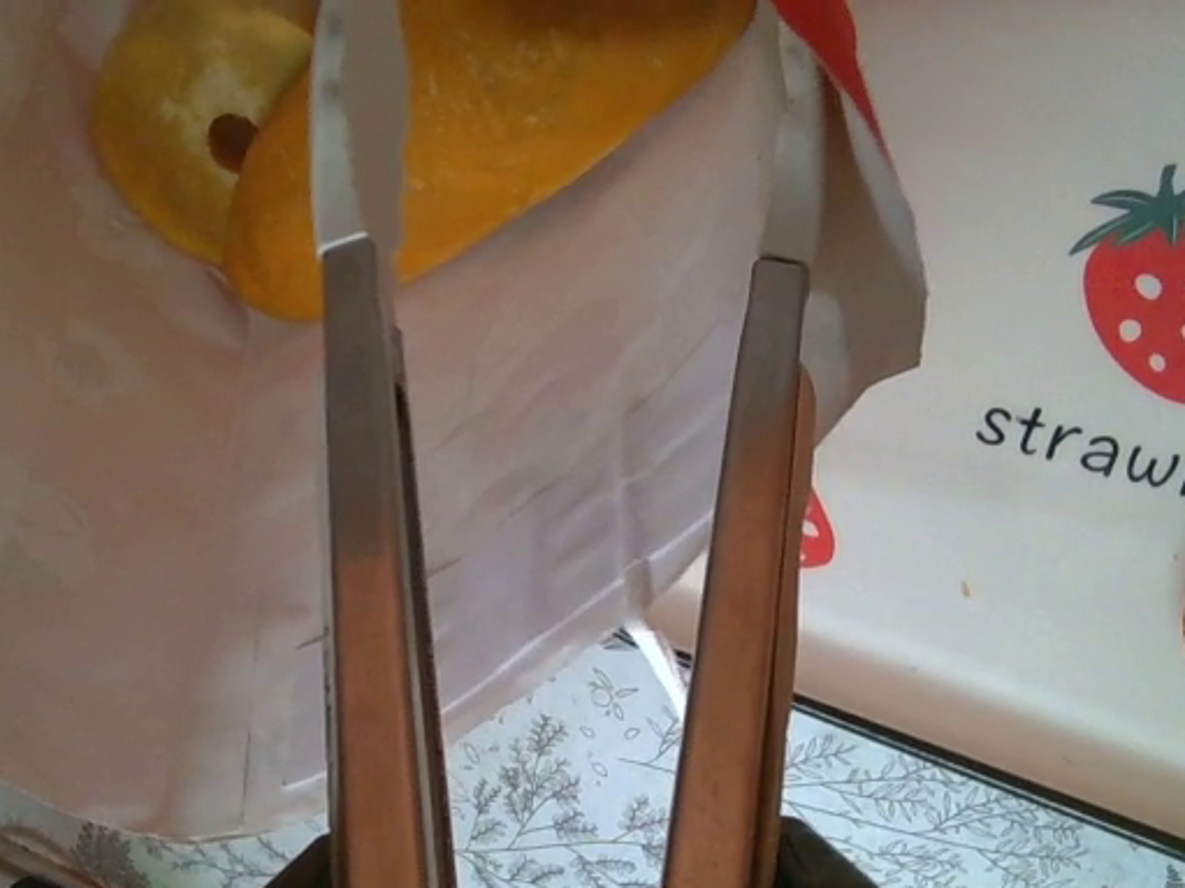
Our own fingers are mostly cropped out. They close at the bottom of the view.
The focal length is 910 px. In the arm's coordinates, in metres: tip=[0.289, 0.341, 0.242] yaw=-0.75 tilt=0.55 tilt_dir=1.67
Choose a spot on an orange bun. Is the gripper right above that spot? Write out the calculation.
Orange bun: at (490, 93)
Where the gripper would land: (557, 867)
Gap right in the image: about -0.065 m
Gap up in the image: about 0.128 m
Image right, in the arm's axes = (cos(yaw), sin(yaw)) = (cos(-0.75), sin(-0.75)) = (0.732, -0.682)
Image up, in the arm's axes = (-sin(yaw), cos(yaw)) = (0.682, 0.732)
Move = gap right * image right + gap up * image up = -0.065 * (0.732, -0.682) + 0.128 * (0.682, 0.732) = (0.040, 0.138) m
Target = tip + move = (0.289, 0.341) + (0.040, 0.138) = (0.329, 0.479) m
Length of the move = sqrt(0.040^2 + 0.138^2) = 0.144 m
Lined up (within 0.02 m)? 0.144 >= 0.02, so no
